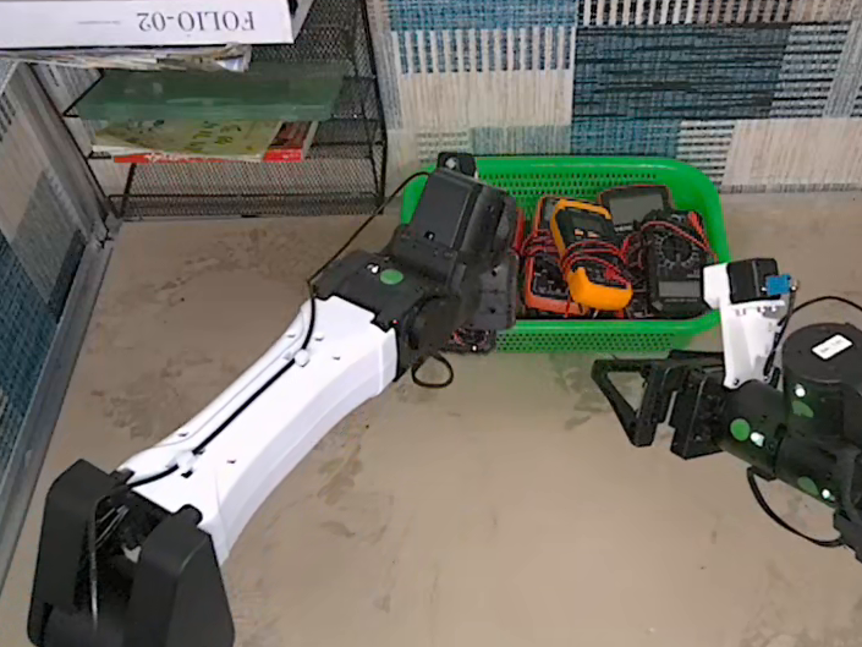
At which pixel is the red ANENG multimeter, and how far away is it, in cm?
(626, 206), 109.2 cm
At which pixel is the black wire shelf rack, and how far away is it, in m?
(352, 159), 1.030 m
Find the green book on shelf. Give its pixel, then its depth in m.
(193, 111), 0.948 m
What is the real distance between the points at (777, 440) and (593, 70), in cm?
62.0
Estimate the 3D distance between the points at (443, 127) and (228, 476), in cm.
75.4
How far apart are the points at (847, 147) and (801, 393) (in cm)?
74.6
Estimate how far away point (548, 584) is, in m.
0.905
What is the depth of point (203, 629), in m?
0.479
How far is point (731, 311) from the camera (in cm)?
67.4
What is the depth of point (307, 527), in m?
0.950
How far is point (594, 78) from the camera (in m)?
1.131
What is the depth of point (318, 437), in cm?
56.5
